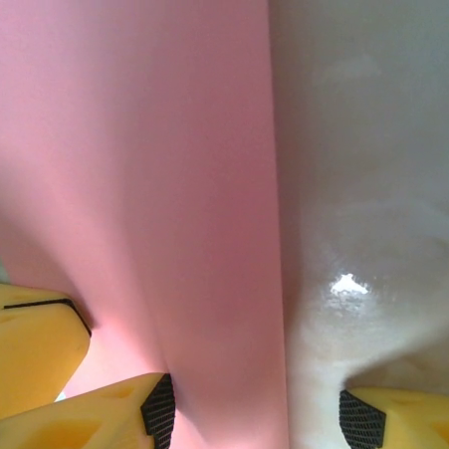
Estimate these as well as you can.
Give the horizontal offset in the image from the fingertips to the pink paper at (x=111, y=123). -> Left by 3 centimeters
